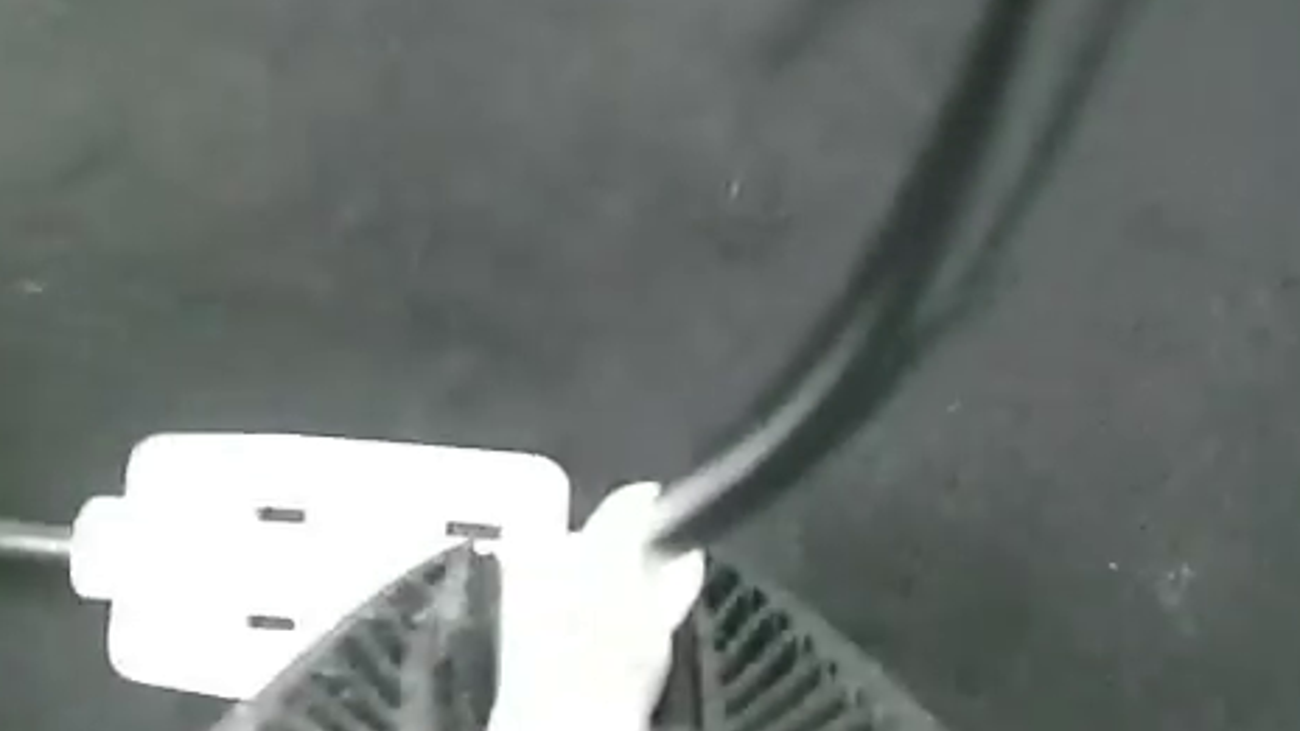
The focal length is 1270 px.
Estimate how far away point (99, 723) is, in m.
0.16
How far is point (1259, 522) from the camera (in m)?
0.16
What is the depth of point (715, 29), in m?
0.17
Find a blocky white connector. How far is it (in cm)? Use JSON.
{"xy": [592, 609], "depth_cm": 12.2}
